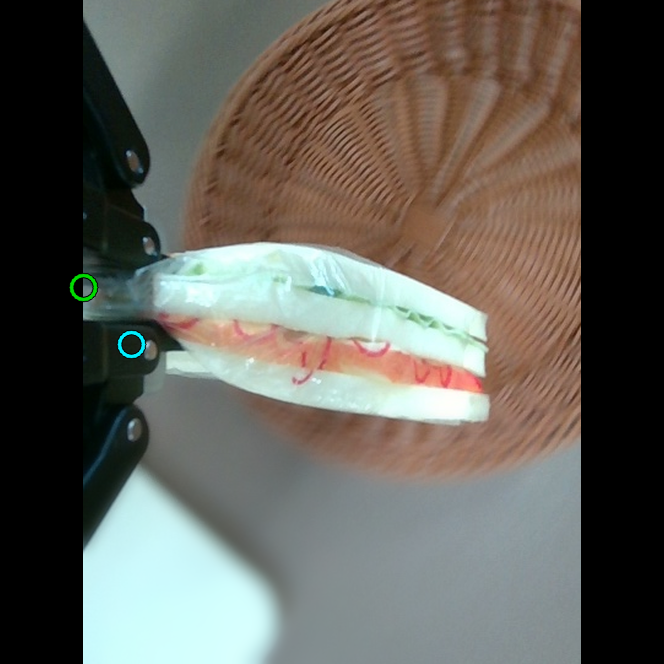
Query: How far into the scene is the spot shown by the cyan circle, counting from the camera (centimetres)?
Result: 11.0
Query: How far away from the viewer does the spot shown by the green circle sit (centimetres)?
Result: 12.2
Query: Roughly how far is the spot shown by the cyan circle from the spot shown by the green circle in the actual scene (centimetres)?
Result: 2.5
